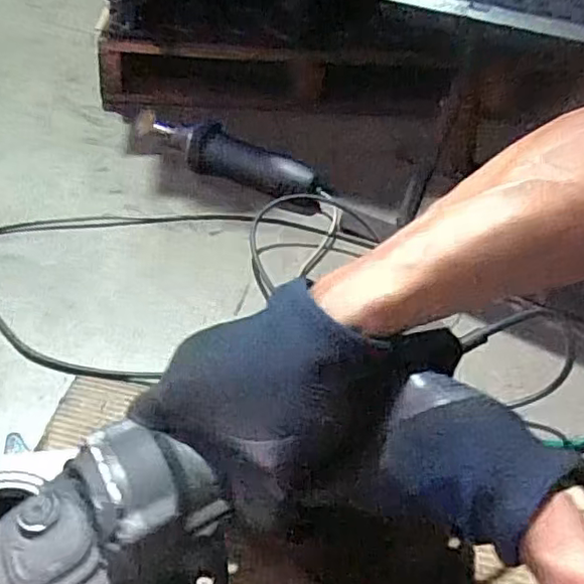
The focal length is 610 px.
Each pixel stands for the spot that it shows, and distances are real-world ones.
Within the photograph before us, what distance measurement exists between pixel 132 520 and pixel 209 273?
47.4 centimetres

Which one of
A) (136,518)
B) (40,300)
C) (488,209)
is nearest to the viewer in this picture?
(136,518)

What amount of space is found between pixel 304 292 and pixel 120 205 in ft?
1.82

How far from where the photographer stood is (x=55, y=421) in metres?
0.56

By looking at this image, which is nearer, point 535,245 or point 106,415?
point 535,245

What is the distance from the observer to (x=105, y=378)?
1.948ft

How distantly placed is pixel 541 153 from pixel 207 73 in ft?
2.60

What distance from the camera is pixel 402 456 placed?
30.5 cm

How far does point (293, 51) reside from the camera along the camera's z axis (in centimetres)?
95.0

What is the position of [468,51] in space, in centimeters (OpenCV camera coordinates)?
(18.6, -25.5, 64.2)

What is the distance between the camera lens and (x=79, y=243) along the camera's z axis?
0.74 m

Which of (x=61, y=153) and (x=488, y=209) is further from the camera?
(x=61, y=153)

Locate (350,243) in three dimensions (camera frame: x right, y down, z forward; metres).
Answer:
(0.074, -0.065, 0.795)

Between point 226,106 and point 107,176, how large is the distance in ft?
0.98

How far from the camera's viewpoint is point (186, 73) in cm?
100.5

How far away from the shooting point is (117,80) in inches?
39.58

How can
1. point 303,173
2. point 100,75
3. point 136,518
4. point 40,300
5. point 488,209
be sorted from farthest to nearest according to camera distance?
point 100,75, point 303,173, point 40,300, point 488,209, point 136,518

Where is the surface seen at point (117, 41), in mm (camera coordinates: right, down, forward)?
(-290, -416, 955)

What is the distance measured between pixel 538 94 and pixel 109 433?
2.145 feet

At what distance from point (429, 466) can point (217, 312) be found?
0.43 metres

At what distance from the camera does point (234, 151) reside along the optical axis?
0.84 metres

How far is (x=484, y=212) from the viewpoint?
31.5 cm

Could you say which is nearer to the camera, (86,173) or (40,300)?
(40,300)
